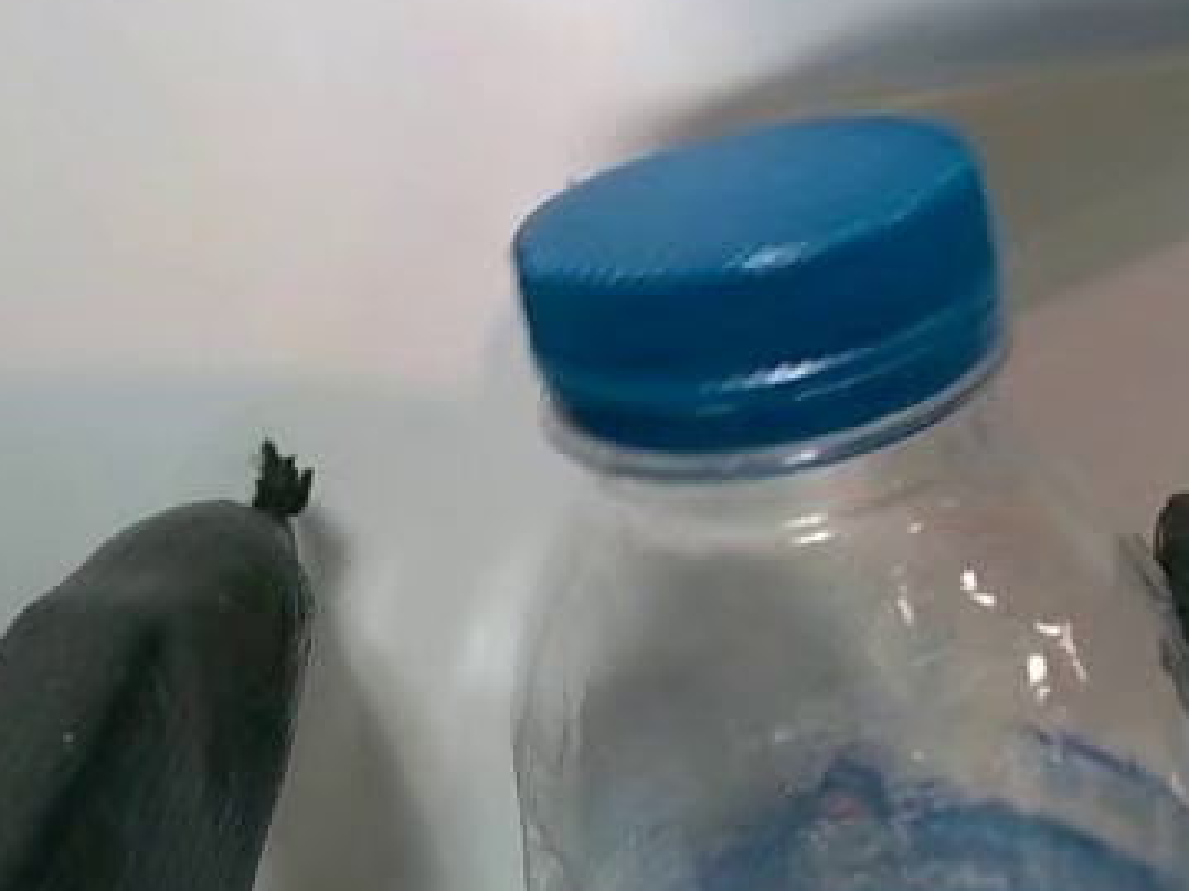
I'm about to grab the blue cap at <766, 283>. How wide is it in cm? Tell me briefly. The breadth of the blue cap at <766, 283> is about 2.9 cm.
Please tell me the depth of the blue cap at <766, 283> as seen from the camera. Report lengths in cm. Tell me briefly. The blue cap at <766, 283> has a depth from the camera of 7.0 cm.
